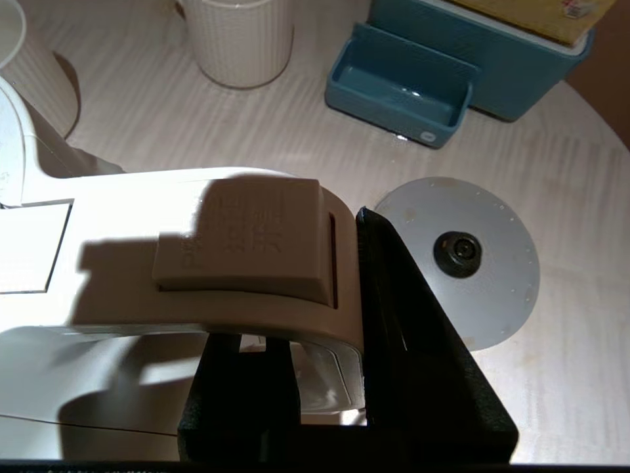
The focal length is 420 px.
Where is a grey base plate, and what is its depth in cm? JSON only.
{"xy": [436, 205], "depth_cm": 35.0}
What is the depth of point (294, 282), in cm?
6.7
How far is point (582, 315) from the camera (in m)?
0.332
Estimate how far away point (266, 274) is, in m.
0.065
